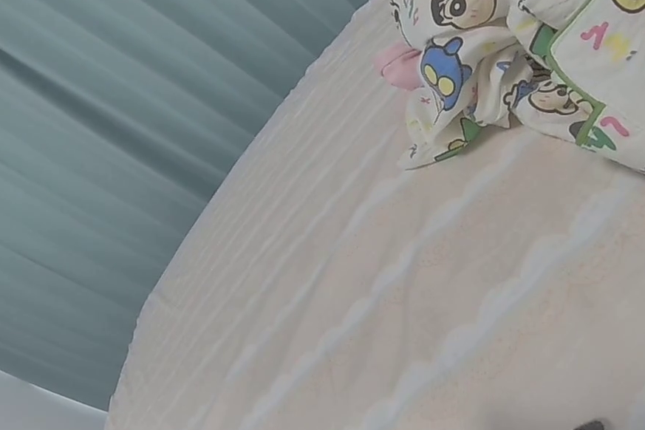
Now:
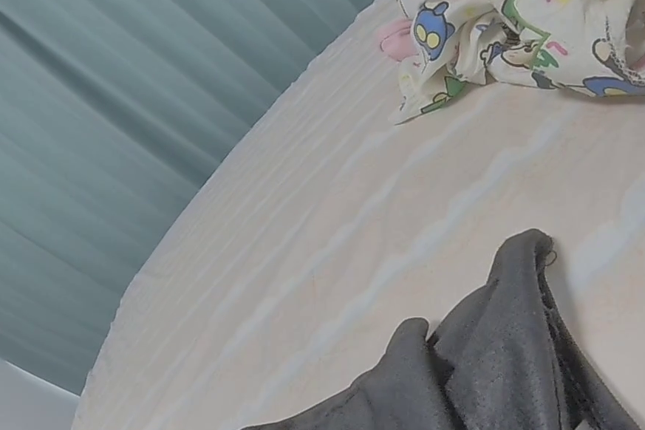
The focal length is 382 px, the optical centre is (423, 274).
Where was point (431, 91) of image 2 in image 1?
[446, 140]
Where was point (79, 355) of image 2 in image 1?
[97, 369]
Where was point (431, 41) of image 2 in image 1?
[444, 86]
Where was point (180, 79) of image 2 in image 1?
[175, 91]
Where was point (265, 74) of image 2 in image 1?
[262, 79]
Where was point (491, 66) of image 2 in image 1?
[517, 109]
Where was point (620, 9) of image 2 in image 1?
out of view
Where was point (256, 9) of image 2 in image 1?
[246, 13]
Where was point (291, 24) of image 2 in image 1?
[285, 25]
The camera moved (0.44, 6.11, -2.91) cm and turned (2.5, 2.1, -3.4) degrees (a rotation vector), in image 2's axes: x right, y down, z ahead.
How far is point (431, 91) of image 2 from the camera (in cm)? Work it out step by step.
Same point in image 1: (446, 140)
Lens distortion: too large to triangulate
Estimated depth ≈ 26.5 cm
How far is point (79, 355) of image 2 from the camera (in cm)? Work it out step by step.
Same point in image 1: (97, 369)
Lens distortion: too large to triangulate
Estimated depth ≈ 166.1 cm
